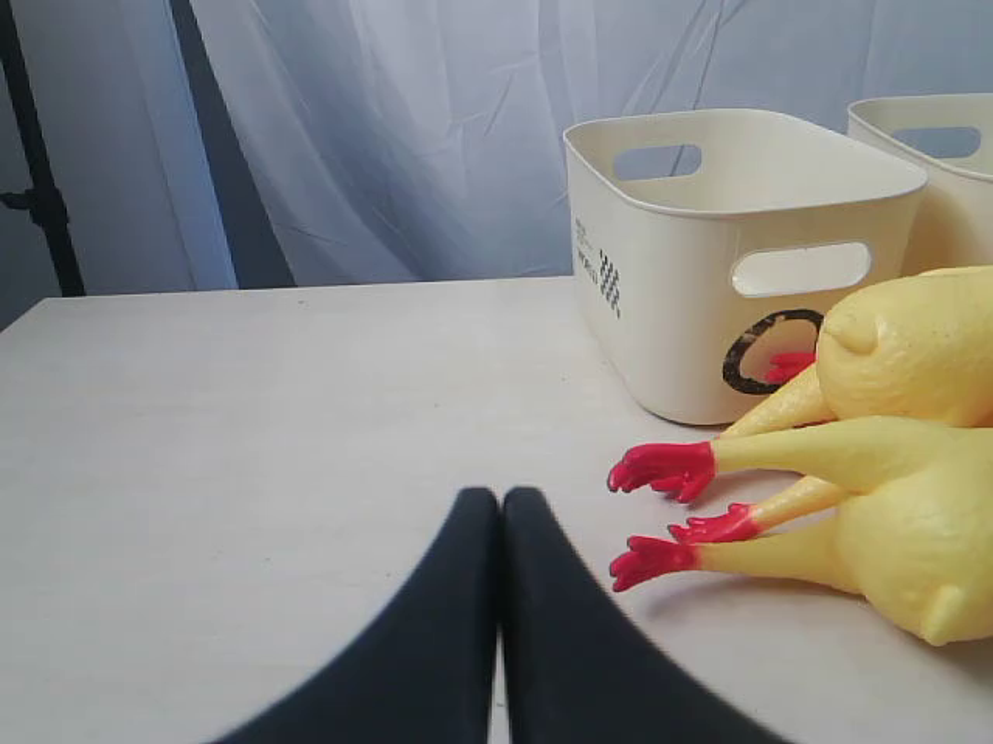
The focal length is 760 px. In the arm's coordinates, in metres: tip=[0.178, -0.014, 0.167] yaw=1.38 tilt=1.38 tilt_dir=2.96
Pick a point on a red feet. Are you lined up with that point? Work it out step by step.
Red feet: pixel (667, 467)
Spot straight below the gripper: below the picture
Offset right in the picture ≈ 0.068 m
Offset up in the picture ≈ 0.161 m
Picture right, in the arm's axes = (cos(yaw), sin(yaw)) = (cos(1.38), sin(1.38)) = (0.190, 0.982)
Picture up, in the arm's axes = (-sin(yaw), cos(yaw)) = (-0.982, 0.190)
Move = offset right × picture right + offset up × picture up = 0.068 × (0.190, 0.982) + 0.161 × (-0.982, 0.190) = (-0.145, 0.097) m
Goal = tip + move = (0.178, -0.014) + (-0.145, 0.097) = (0.033, 0.083) m
Distance to move = √((-0.145)² + 0.097²) = 0.174 m
Lined up (within 0.02 m)? 0.174 ≥ 0.02, so no
